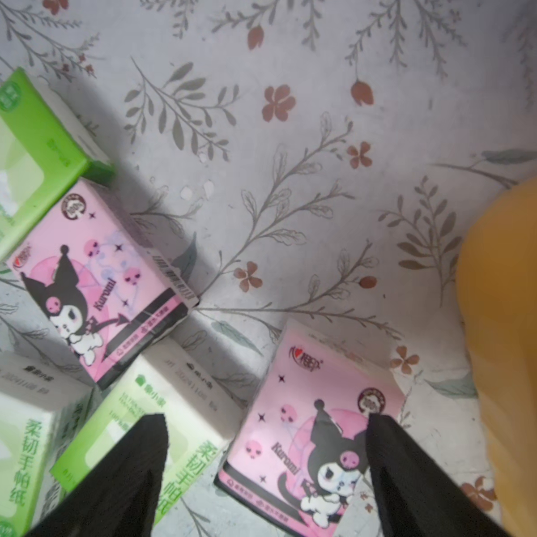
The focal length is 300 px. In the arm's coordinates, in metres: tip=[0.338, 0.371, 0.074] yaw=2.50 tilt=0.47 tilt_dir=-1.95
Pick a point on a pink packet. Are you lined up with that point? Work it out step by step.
Pink packet: pixel (308, 432)
Where the gripper would land: (276, 391)
Offset right in the picture: about 0.014 m
Offset up in the picture: about -0.015 m
Picture right, in the arm's axes = (cos(yaw), sin(yaw)) = (cos(2.50), sin(2.50)) = (-0.801, 0.598)
Picture up, in the arm's axes = (-sin(yaw), cos(yaw)) = (-0.598, -0.801)
Move = offset right * picture right + offset up * picture up = 0.014 * (-0.801, 0.598) + (-0.015) * (-0.598, -0.801) = (-0.002, 0.020) m
Target = tip + move = (0.338, 0.371) + (-0.002, 0.020) = (0.336, 0.391) m
Length of the move = sqrt((-0.002)^2 + 0.020^2) = 0.02010 m
Lined up (within 0.02 m)? 0.02010 >= 0.02, so no
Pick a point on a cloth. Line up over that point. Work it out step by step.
Cloth: pixel (304, 140)
Where the gripper would land: (276, 391)
Offset right in the picture: about 0.011 m
Offset up in the picture: about 0.106 m
Picture right, in the arm's axes = (cos(yaw), sin(yaw)) = (cos(2.50), sin(2.50)) = (-0.801, 0.598)
Picture up, in the arm's axes = (-sin(yaw), cos(yaw)) = (-0.598, -0.801)
Move = offset right * picture right + offset up * picture up = 0.011 * (-0.801, 0.598) + 0.106 * (-0.598, -0.801) = (-0.072, -0.078) m
Target = tip + move = (0.338, 0.371) + (-0.072, -0.078) = (0.266, 0.293) m
Length of the move = sqrt((-0.072)^2 + (-0.078)^2) = 0.106 m
Lined up already (within 0.02 m)? 0.106 >= 0.02, so no
